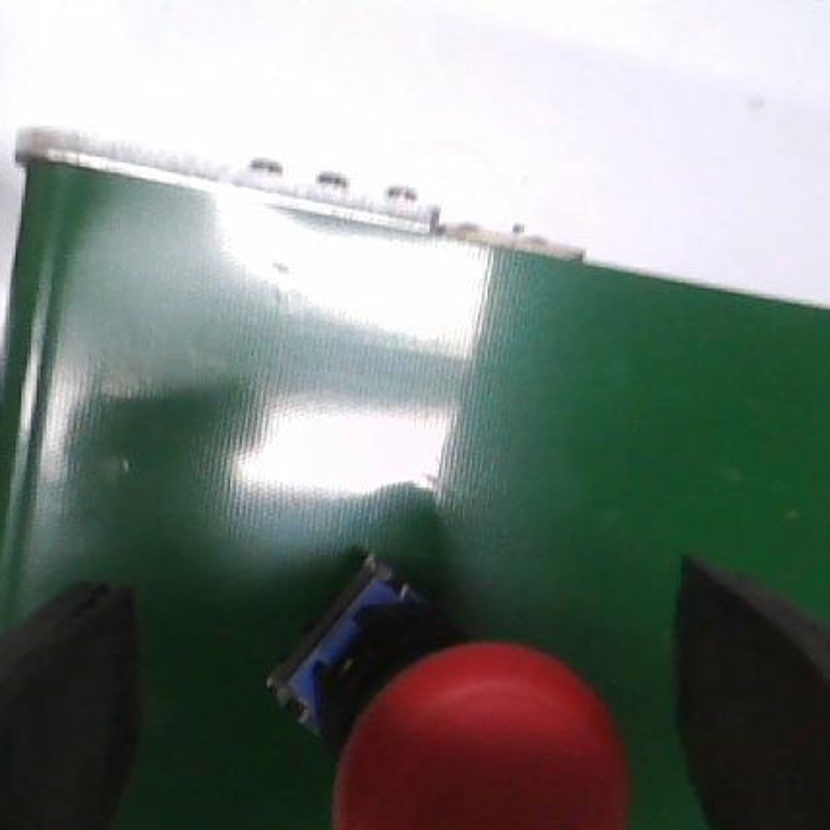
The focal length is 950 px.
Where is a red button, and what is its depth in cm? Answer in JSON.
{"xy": [478, 811], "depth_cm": 10.9}
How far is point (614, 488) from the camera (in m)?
0.199
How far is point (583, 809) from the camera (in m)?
0.111
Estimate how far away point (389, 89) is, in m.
0.257
